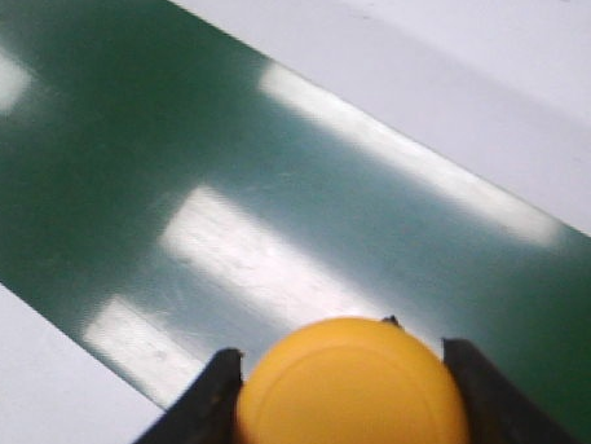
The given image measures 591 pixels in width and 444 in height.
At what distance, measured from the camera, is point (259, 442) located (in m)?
0.093

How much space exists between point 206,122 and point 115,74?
2.02 inches

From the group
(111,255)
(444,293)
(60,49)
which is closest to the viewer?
(444,293)

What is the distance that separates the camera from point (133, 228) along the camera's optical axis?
0.278 m

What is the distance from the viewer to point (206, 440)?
3.31 inches

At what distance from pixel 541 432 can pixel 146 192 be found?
0.226 metres

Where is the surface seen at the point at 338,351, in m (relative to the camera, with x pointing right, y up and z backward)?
(0.006, -0.019, -0.096)

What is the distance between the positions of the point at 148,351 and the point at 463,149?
18.4 cm

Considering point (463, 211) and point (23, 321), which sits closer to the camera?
point (463, 211)

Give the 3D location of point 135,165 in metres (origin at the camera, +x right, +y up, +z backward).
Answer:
(-0.070, 0.025, -0.285)

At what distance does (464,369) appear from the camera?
0.098 metres

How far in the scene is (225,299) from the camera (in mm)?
262

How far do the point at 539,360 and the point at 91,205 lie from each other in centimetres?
19.6

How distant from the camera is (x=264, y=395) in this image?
95 mm

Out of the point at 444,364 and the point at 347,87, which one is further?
the point at 347,87

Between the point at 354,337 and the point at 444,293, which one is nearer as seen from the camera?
the point at 354,337

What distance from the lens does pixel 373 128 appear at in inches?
10.46

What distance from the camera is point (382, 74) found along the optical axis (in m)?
0.347

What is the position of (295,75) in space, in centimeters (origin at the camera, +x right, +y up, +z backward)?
(0.0, 6.4, -28.0)

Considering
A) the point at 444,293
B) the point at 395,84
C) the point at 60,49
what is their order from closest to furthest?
the point at 444,293 → the point at 60,49 → the point at 395,84

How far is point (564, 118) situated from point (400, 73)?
8.9cm

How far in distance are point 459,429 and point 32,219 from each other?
0.243m

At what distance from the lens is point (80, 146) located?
11.55 inches
